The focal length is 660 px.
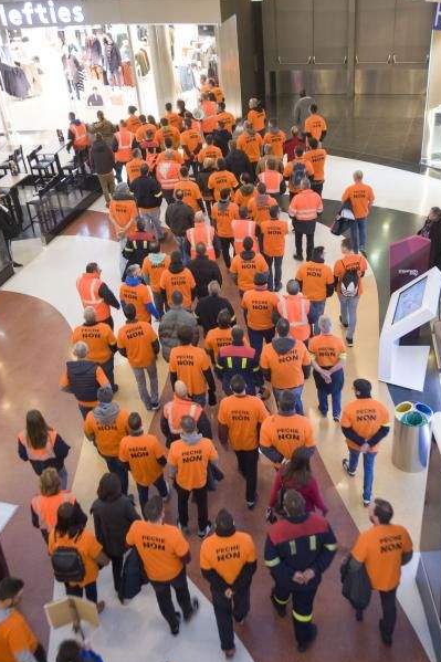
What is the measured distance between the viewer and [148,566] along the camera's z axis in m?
5.00

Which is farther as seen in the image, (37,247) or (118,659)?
(37,247)

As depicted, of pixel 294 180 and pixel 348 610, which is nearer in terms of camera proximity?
pixel 348 610

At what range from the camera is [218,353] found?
7.23m

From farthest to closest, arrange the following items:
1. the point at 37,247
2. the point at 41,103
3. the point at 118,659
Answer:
the point at 41,103, the point at 37,247, the point at 118,659

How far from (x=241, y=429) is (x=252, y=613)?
1.58 meters

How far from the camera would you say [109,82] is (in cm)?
1797

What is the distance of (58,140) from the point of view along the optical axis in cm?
1789

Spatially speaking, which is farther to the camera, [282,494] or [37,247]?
[37,247]

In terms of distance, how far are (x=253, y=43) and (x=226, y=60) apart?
3583mm

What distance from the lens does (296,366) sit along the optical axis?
680cm

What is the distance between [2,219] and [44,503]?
784 cm

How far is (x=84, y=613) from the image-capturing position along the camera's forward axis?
4409 mm

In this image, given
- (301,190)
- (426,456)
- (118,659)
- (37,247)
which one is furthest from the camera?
(37,247)

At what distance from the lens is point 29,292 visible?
11.7 meters

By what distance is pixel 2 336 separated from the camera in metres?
10.5

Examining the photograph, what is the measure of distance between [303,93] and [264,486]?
10.3m

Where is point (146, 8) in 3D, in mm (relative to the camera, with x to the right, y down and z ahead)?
(-1770, -7719, 15824)

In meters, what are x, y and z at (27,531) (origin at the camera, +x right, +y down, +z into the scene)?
(-2.00, 2.07, 6.88)

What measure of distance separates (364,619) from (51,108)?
16711mm

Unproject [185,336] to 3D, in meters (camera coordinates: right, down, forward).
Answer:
(-0.36, 0.06, 6.76)

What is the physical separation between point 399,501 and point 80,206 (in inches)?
424

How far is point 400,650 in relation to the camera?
5269mm
